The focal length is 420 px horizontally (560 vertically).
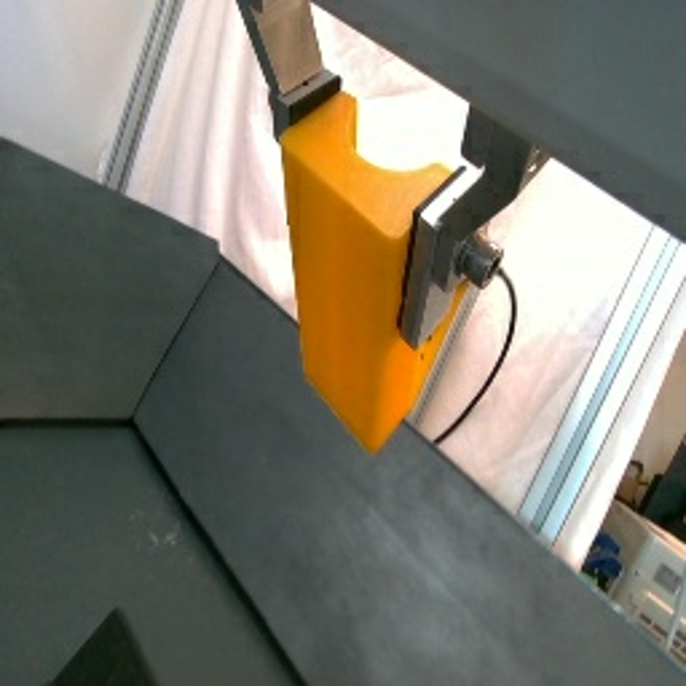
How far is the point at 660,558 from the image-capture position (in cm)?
100.4

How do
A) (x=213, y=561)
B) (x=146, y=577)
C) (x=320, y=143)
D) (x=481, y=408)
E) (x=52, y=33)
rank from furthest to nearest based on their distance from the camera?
(x=52, y=33) → (x=481, y=408) → (x=213, y=561) → (x=146, y=577) → (x=320, y=143)

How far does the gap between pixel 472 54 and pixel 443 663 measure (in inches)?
13.28

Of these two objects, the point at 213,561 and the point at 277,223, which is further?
the point at 277,223

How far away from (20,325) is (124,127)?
2.123 ft

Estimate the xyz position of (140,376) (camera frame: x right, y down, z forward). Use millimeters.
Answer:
(-222, 26, 479)

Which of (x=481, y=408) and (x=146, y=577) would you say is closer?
(x=146, y=577)

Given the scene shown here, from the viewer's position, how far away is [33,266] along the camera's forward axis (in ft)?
1.317

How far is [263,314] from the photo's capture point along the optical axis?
1.774 ft

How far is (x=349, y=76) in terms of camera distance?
670mm

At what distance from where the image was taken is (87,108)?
0.894 m

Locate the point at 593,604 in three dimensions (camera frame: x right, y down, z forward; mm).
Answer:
(211, 158, 339)

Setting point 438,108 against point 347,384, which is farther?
point 438,108

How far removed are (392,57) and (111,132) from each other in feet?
2.195

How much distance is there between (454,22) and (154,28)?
1016 mm

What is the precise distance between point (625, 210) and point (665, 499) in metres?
4.301

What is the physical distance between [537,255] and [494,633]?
317 millimetres

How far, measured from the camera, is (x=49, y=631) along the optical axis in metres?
0.260

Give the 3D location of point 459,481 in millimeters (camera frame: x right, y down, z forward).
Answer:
(120, 98, 404)

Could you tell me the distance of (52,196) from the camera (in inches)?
16.84

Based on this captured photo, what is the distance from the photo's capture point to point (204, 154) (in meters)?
0.785

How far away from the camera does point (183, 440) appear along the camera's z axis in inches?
17.41

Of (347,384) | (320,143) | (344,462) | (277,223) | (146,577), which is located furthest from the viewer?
(277,223)
